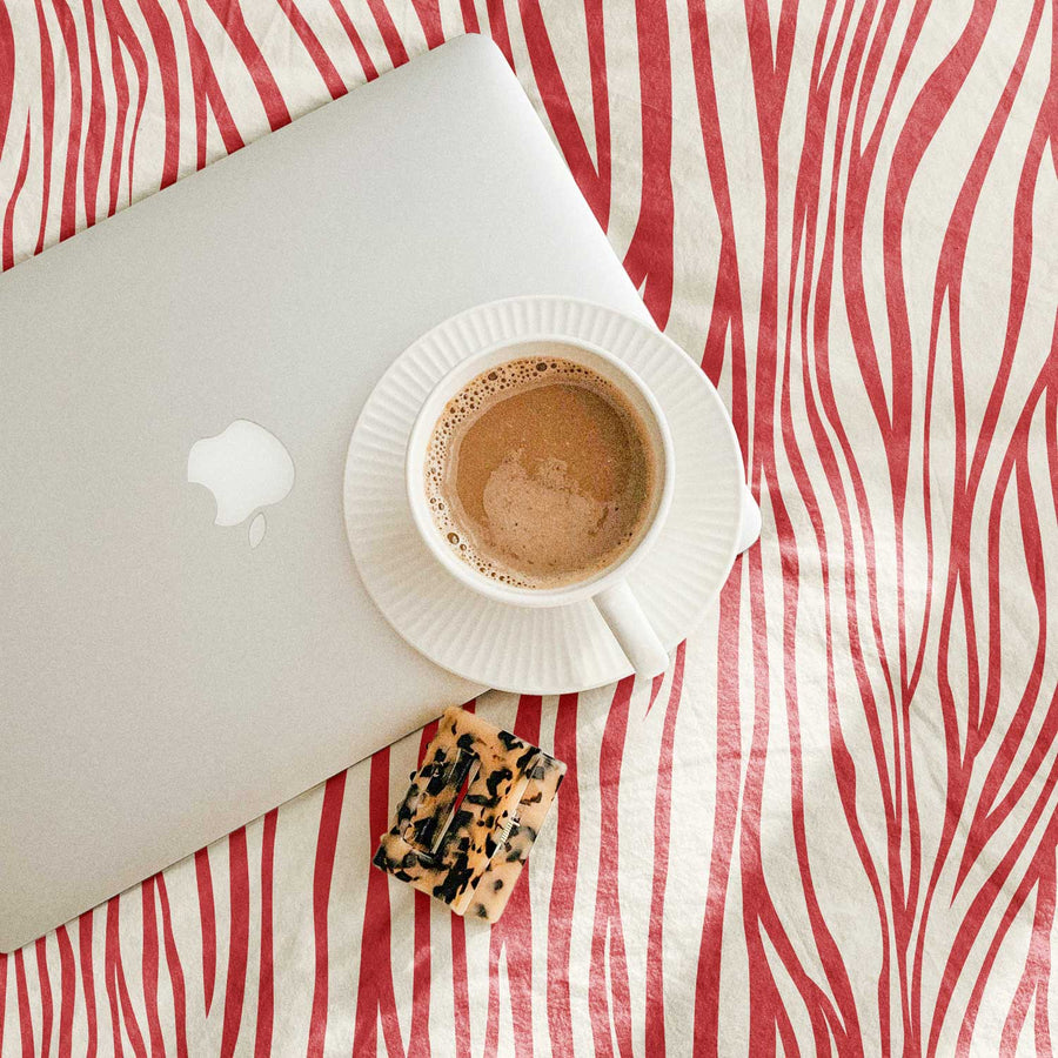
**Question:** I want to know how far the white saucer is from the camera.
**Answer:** It's 0.572 meters away.

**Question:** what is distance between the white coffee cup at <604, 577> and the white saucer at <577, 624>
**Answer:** Approximately 0.049 meters.

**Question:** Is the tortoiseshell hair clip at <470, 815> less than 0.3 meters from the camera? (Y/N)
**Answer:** N

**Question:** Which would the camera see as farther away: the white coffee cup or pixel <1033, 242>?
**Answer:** The farther one is pixel <1033, 242>.

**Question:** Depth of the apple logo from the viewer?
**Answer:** The camera is 0.571 meters from the apple logo.

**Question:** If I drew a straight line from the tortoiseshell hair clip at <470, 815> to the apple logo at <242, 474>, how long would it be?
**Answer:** roughly 0.159 meters

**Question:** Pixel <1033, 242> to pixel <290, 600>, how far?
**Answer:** approx 0.335 meters

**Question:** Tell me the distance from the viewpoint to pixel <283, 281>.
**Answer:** Depth: 0.575 meters.

